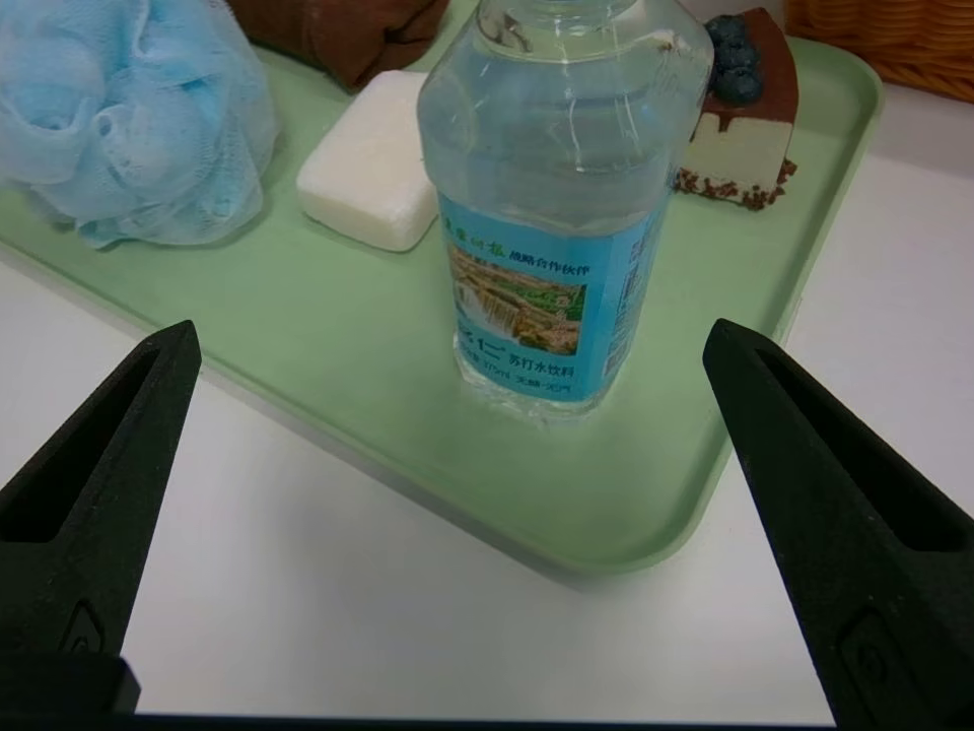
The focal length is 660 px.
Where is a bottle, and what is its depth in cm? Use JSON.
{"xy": [561, 97], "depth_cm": 13.1}
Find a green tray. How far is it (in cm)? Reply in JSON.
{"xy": [322, 313], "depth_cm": 28.0}
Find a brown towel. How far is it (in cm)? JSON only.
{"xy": [353, 37], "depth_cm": 32.0}
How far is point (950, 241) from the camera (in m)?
0.252
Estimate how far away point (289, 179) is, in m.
0.323
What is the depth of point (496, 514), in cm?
22.6
